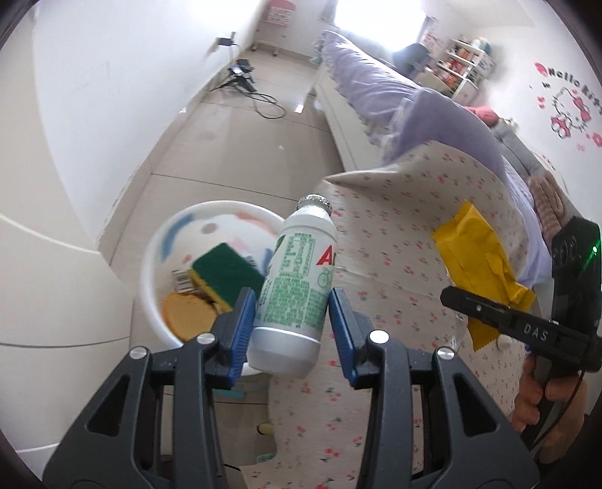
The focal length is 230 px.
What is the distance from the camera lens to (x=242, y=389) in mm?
298

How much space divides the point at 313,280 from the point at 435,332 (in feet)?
0.792

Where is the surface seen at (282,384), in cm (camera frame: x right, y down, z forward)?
(-1.0, 17.3, 22.9)

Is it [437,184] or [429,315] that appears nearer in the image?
[429,315]

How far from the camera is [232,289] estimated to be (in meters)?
0.248

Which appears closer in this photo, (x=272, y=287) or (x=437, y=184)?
(x=272, y=287)

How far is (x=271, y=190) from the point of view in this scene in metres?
0.751

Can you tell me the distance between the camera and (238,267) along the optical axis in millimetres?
267

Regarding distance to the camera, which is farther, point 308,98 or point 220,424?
point 308,98

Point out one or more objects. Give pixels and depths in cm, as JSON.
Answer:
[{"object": "green-and-yellow sponge", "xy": [226, 277], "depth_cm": 25.5}, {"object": "white drink bottle", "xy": [294, 286], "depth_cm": 11.4}, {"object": "white waste bin", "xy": [158, 260], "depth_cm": 21.2}, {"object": "white wastebasket", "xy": [151, 286], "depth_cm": 18.3}, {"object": "tiled floor", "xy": [233, 151], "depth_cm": 80.9}]

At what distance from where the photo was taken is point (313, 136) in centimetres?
107.0

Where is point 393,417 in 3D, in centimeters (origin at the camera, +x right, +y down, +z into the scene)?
(2.7, 4.8, 4.2)

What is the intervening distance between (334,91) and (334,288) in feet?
4.165

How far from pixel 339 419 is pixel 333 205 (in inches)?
9.89

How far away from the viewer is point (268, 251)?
30.9cm

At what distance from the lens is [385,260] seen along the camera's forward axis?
11.05 inches

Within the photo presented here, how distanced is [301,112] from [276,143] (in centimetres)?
44.8

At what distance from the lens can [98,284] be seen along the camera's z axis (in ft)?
0.810
